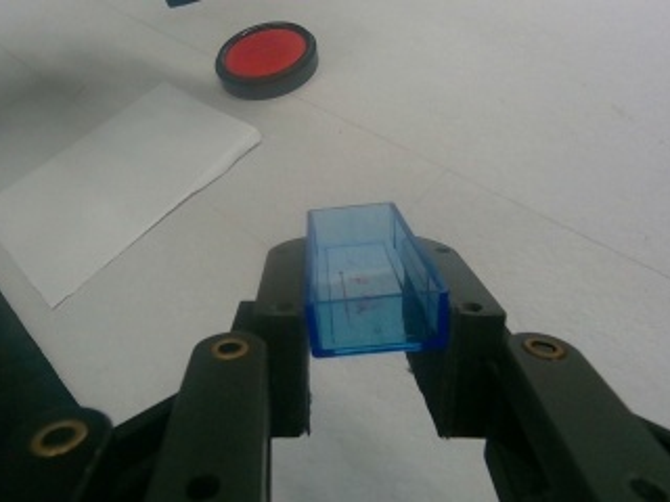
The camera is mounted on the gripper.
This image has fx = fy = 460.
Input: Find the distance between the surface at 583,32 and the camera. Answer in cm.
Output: 28.2 cm
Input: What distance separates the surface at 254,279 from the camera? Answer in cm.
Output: 21.3 cm
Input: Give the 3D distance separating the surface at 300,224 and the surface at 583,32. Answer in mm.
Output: 214 mm
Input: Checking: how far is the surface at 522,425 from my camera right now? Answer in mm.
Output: 63 mm
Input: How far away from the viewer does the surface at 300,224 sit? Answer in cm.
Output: 22.8 cm
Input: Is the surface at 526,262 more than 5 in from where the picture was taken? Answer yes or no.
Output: yes
